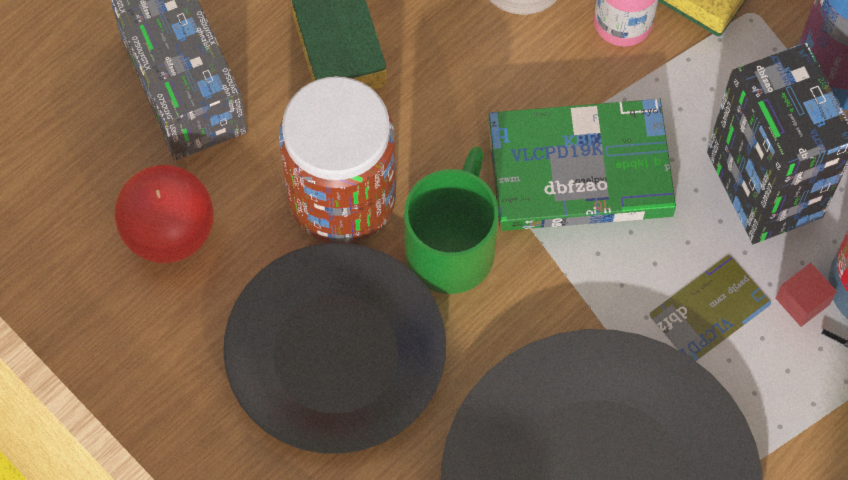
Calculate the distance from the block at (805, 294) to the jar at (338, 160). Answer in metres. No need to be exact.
0.4
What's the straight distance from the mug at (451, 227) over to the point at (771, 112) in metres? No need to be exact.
0.3
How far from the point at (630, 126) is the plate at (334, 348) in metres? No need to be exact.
0.3
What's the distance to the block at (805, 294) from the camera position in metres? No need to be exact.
1.7
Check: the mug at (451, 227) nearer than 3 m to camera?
Yep.
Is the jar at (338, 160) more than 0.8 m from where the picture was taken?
Yep.
